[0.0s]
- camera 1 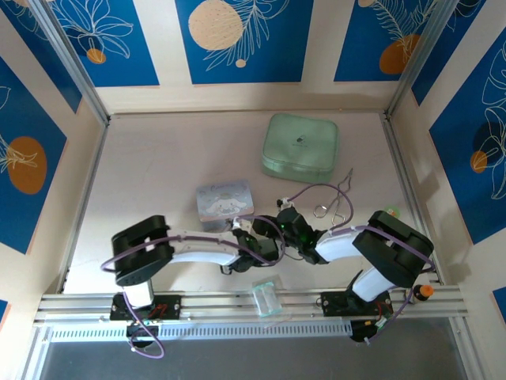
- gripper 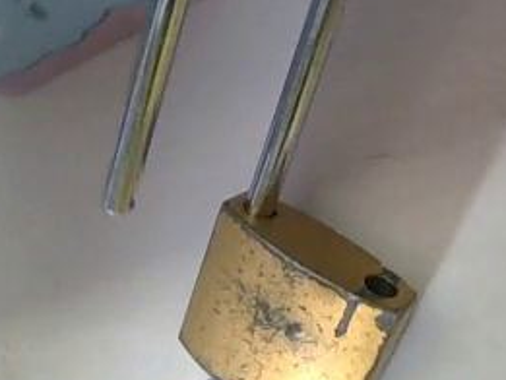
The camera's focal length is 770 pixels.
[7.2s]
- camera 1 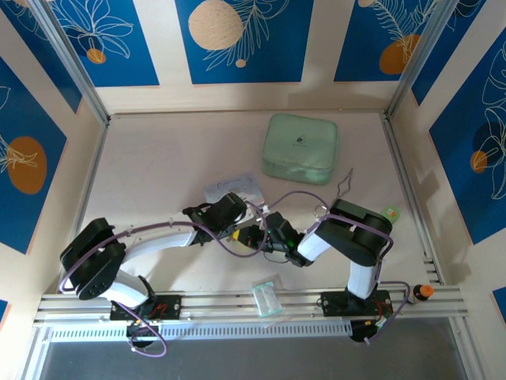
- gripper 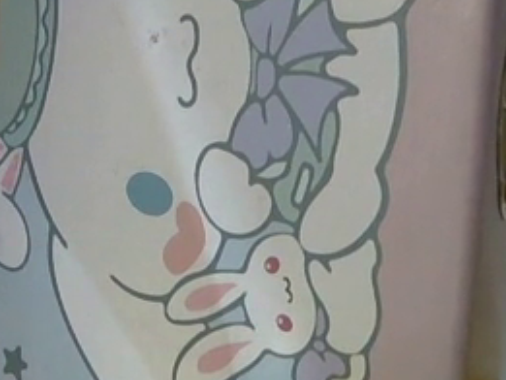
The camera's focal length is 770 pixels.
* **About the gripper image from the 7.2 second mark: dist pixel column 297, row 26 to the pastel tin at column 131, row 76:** 2.7cm
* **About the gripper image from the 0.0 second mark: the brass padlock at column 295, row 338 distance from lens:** 10.8cm
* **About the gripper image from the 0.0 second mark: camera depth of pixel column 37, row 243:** 15.3cm
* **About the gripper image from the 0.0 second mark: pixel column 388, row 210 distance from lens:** 11.6cm
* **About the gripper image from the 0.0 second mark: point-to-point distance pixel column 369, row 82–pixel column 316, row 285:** 3.4cm
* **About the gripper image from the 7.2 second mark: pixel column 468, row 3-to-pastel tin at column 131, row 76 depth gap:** 2.9cm
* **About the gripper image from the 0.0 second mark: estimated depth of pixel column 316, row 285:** 10.4cm
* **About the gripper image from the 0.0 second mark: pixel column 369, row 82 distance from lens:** 11.8cm
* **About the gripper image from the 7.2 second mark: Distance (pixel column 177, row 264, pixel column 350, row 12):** 3.8cm
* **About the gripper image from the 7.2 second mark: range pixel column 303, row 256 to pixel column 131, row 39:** 3.6cm
